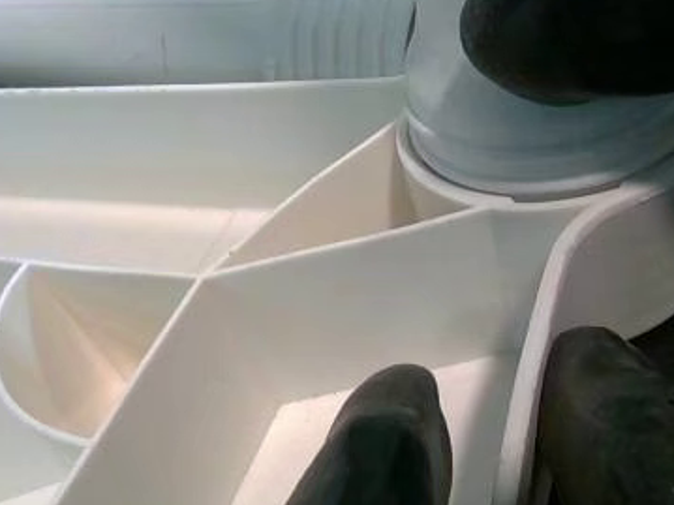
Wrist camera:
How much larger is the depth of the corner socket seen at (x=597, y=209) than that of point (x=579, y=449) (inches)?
1.4

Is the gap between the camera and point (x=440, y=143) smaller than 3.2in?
no

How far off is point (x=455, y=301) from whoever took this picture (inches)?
4.9

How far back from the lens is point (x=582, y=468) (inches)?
2.8

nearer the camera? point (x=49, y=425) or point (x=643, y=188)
point (x=643, y=188)

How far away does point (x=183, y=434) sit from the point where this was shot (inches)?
4.8

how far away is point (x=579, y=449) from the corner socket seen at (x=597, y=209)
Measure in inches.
1.8

